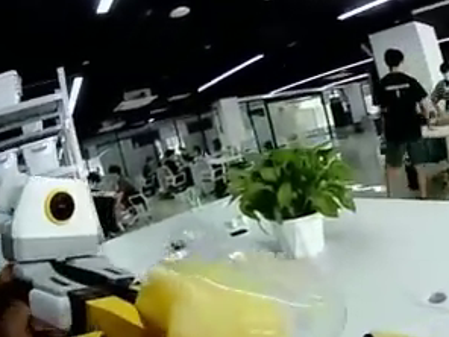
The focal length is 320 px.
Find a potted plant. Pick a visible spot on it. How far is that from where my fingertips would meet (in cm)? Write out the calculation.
Where the fingertips would meet: at (263, 329), depth: about 12.8 cm
Potted plant: at (290, 187), depth: about 80.0 cm
Ahead = object depth - fingertip depth = 80.0 - 12.8 = 67.2 cm
Right of the fingertips: about 12.3 cm
Down from the fingertips: about -8.3 cm
Straight-line distance = sqrt(ahead^2 + right^2 + down^2) = sqrt(67.2^2 + 12.3^2 + (-8.3)^2) = 68.8 cm
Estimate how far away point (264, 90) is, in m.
6.29
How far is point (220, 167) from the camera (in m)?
6.29
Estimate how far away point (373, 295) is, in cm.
62.3
